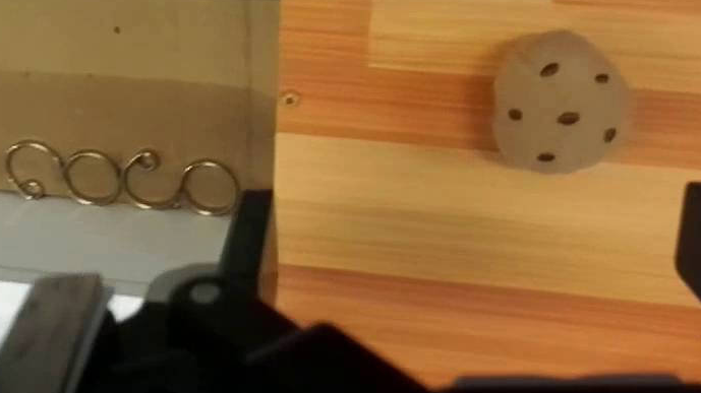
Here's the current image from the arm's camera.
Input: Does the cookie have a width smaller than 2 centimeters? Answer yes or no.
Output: No
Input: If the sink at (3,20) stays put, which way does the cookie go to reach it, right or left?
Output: Left
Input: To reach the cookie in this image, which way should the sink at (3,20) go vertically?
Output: Down
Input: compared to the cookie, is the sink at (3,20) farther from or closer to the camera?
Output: Farther
